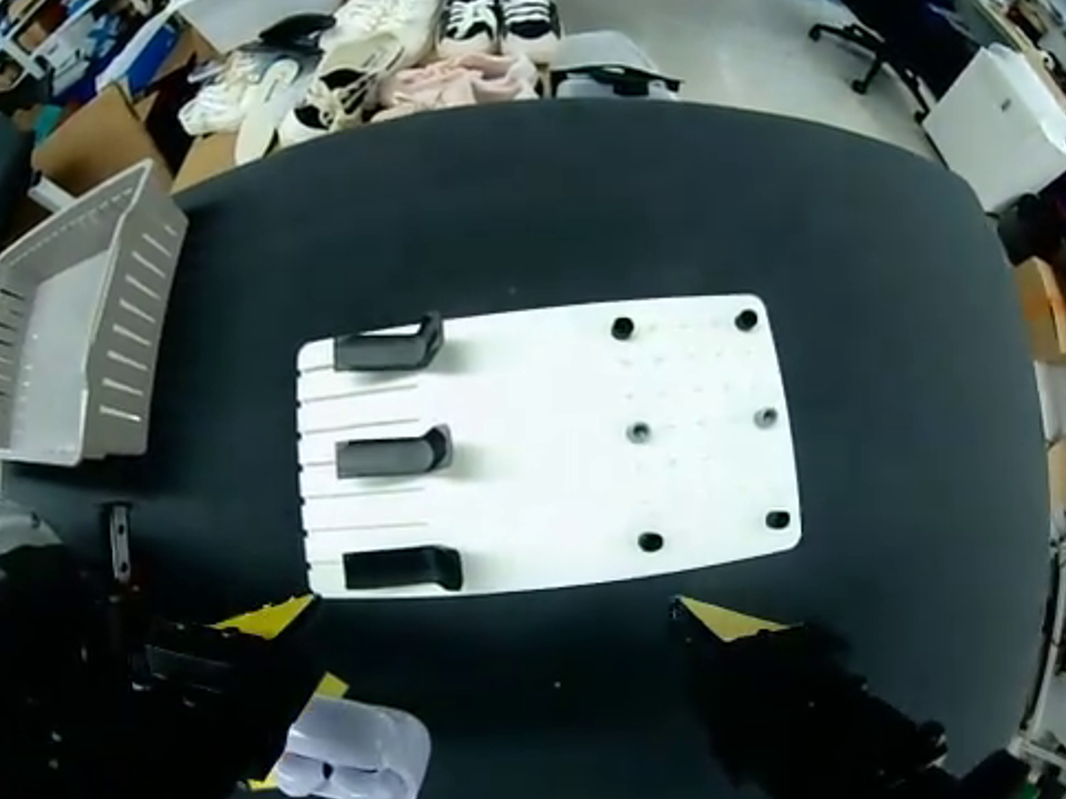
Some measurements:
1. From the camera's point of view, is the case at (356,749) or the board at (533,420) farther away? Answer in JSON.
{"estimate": "board"}
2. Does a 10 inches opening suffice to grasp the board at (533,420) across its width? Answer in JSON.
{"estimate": true}
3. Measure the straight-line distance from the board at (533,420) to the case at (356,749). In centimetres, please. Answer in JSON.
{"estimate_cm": 19.4}
